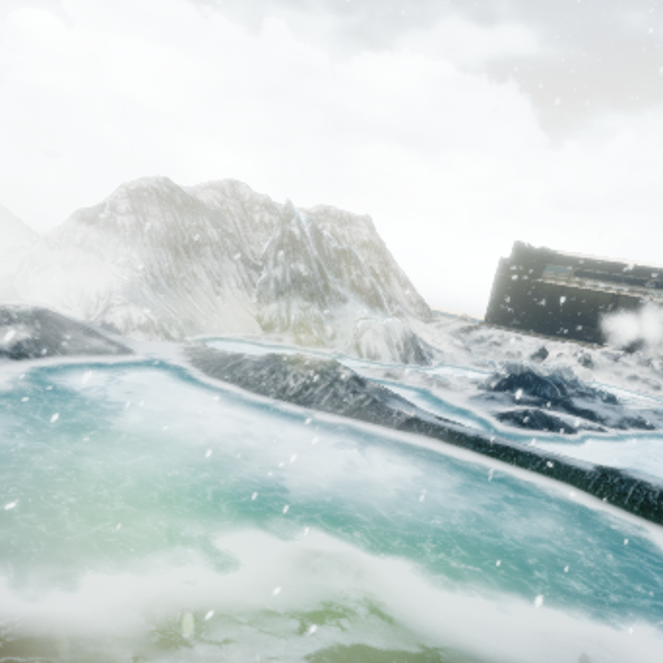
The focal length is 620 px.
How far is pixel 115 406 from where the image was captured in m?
11.5

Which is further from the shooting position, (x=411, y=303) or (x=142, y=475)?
(x=411, y=303)

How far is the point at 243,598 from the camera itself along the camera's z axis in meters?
5.64

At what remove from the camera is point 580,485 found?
11.2 meters

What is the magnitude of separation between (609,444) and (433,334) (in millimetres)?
13004

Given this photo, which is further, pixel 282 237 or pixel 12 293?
pixel 282 237

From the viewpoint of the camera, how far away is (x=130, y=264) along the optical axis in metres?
20.5

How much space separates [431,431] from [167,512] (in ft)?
22.3

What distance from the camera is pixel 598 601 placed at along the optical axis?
751 centimetres

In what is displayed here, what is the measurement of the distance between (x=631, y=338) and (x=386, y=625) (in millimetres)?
29971

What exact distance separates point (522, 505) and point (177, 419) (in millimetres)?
6307

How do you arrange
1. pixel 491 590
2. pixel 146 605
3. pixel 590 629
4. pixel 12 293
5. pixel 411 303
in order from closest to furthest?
pixel 146 605 < pixel 590 629 < pixel 491 590 < pixel 12 293 < pixel 411 303

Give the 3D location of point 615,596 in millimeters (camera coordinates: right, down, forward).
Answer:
(3446, 3279, 7800)

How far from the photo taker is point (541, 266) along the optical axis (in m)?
35.1

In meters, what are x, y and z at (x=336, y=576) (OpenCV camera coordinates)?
(0.03, 2.60, 6.39)

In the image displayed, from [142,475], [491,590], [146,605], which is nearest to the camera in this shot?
[146,605]

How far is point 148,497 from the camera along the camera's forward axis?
311 inches

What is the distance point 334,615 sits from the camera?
216 inches

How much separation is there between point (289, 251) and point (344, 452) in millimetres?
15680

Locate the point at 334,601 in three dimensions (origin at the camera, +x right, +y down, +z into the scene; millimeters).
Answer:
(9, 2600, 5793)

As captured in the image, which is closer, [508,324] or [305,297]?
[305,297]

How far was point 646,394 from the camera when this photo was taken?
25810 millimetres

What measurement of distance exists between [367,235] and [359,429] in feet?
69.3
